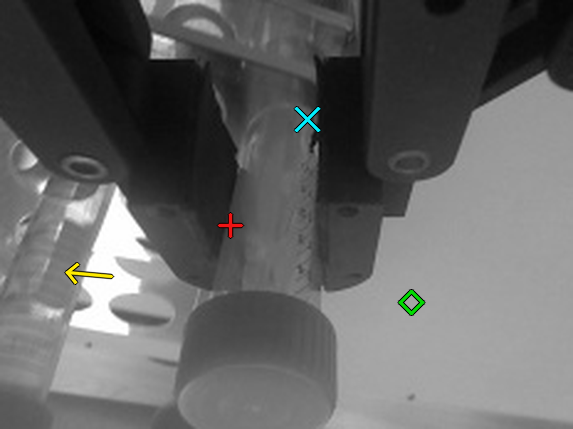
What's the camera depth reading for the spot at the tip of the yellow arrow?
The spot at the tip of the yellow arrow has a depth from the camera of 0.13 meters.
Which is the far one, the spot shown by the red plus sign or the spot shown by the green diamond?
Between the spot shown by the red plus sign and the spot shown by the green diamond, the one lying at greater depth is the spot shown by the green diamond.
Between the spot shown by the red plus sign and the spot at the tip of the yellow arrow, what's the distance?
Straight-line distance, the spot shown by the red plus sign to the spot at the tip of the yellow arrow: 0.07 meters.
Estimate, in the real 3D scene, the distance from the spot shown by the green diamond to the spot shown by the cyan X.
The Euclidean distance from the spot shown by the green diamond to the spot shown by the cyan X measures 0.20 meters.
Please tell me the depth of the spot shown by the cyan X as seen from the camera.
The spot shown by the cyan X has a depth from the camera of 0.09 meters.
